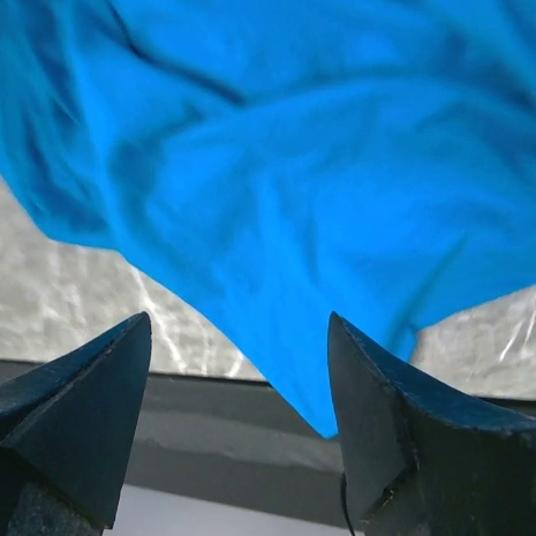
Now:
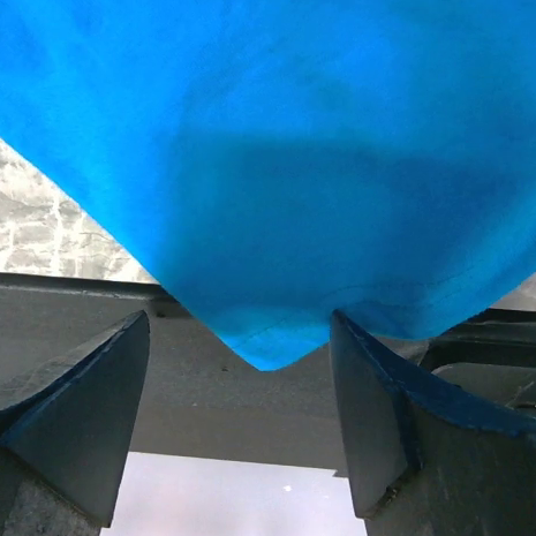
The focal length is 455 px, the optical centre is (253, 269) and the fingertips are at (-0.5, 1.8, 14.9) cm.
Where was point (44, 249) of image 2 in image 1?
[200, 360]
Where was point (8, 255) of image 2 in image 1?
[186, 364]
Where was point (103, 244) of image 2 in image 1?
[224, 357]
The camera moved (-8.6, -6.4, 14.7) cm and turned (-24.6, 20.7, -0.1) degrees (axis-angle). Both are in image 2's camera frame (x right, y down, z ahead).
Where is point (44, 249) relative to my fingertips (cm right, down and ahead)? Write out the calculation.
In image 1: (200, 360)
Lens distortion: small
Corrected for the turn = (200, 360) rotated by (24.6, -20.7, 0.1) degrees = (14, 158)
Shift in y = 158 - 249 = -91 px
Pixels from centre = 158 - 269 = -111 px
Depth = (focal length * move down - pixels from centre * move ahead) / shift = (455 * (-6.4) - (-111) * 14.7) / (-91) = (-2912 - (-1631.7)) / (-91) = -1280.3 / (-91) = 14.1 cm
Right of the camera = (x - centre x) * depth / focal length = (44 - 253) * 14.1 / 455 = -6.5 cm
Down from the camera = (y - centre y) * depth / focal length = (249 - 269) * 14.1 / 455 = -0.6 cm
From the fingertips = (right, down, depth) - fingertips = (-6.5, -0.6, 14.1) - (-0.5, 1.8, 14.9) = (-6.0, -2.4, -0.8) cm
Between the fingers? no
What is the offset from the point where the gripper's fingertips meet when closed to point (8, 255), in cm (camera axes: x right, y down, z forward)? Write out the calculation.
In image 1: (186, 364)
Lens distortion: small
Corrected for the turn = (186, 364) rotated by (24.6, -20.7, 0.1) degrees = (-3, 162)
Shift in y = 162 - 255 = -93 px
Pixels from centre = 162 - 269 = -107 px
Depth = (focal length * move down - pixels from centre * move ahead) / shift = (455 * (-6.4) - (-107) * 14.7) / (-93) = (-2912 - (-1572.9)) / (-93) = -1339.1 / (-93) = 14.4 cm
Right of the camera = (x - centre x) * depth / focal length = (8 - 253) * 14.4 / 455 = -7.8 cm
Down from the camera = (y - centre y) * depth / focal length = (255 - 269) * 14.4 / 455 = -0.4 cm
From the fingertips = (right, down, depth) - fingertips = (-7.8, -0.4, 14.4) - (-0.5, 1.8, 14.9) = (-7.3, -2.2, -0.5) cm
Between the fingers? no
